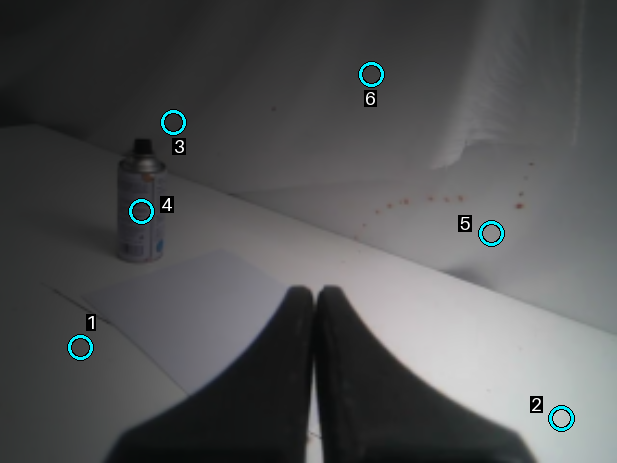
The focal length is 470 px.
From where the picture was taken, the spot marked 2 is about 490 mm away.
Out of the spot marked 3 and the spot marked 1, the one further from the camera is the spot marked 3.
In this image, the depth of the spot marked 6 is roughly 680 mm.
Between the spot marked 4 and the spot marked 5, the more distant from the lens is the spot marked 5.
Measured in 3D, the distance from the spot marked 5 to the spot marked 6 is 288 mm.
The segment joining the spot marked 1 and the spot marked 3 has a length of 526 mm.
